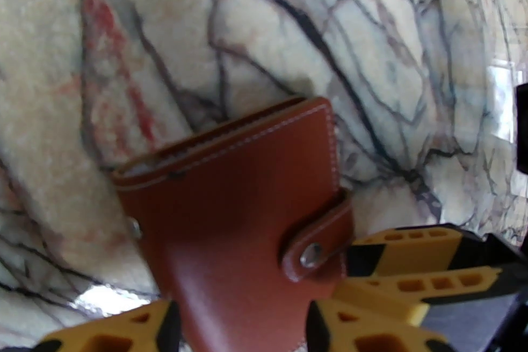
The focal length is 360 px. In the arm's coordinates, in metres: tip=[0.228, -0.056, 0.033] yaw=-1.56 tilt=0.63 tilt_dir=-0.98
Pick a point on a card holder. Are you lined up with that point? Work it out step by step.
Card holder: pixel (233, 206)
Spot straight below the gripper: (205, 285)
Offset right in the image ≈ 0.010 m
Offset up in the image ≈ 0.024 m
Image right, in the arm's axes = (cos(yaw), sin(yaw)) = (cos(-1.56), sin(-1.56)) = (0.011, -1.000)
Image up, in the arm's axes = (-sin(yaw), cos(yaw)) = (1.000, 0.011)
Move = offset right × image right + offset up × image up = 0.010 × (0.011, -1.000) + 0.024 × (1.000, 0.011) = (0.024, -0.010) m
Goal = tip + move = (0.228, -0.056) + (0.024, -0.010) = (0.252, -0.066) m
Distance to move = √(0.024² + (-0.010)²) = 0.026 m
Lined up (within 0.02 m)? 0.026 ≥ 0.02, so no
